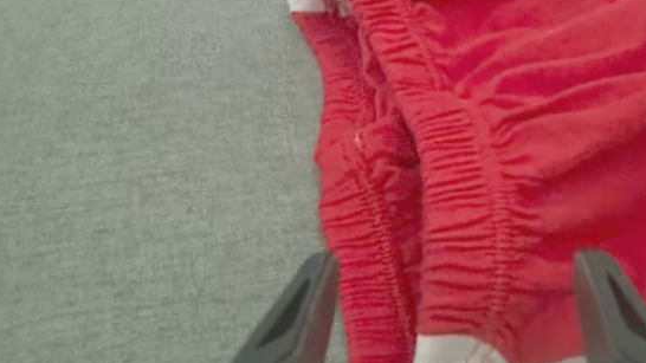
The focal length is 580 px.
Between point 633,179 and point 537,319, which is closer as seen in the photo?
point 537,319

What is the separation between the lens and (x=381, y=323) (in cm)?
13.8

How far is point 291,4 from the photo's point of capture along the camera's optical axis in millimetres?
241

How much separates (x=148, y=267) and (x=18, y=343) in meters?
0.035

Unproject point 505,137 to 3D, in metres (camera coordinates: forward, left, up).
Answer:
(0.133, -0.043, 0.011)

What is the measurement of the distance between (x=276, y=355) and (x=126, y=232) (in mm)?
103

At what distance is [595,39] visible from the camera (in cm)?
16.4

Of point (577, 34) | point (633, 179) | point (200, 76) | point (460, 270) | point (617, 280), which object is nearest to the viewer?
point (617, 280)

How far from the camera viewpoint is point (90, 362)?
0.489 feet

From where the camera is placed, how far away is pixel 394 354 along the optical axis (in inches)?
5.17

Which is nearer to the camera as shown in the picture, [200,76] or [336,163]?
[336,163]

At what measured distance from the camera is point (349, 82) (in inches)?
8.15

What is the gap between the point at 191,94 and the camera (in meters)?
0.218

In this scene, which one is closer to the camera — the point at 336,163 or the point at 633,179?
the point at 633,179

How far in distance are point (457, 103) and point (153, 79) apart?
12.2cm

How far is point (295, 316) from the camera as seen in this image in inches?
3.68

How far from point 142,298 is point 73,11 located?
0.507ft

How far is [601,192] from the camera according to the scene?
0.132m

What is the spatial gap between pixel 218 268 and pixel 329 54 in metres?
0.096

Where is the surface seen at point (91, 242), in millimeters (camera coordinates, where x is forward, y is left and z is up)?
(174, 63, -18)

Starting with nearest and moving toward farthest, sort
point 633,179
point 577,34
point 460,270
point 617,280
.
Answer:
point 617,280 → point 460,270 → point 633,179 → point 577,34

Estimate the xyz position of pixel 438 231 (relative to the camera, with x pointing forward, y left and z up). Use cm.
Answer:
(11.9, -2.4, -1.0)
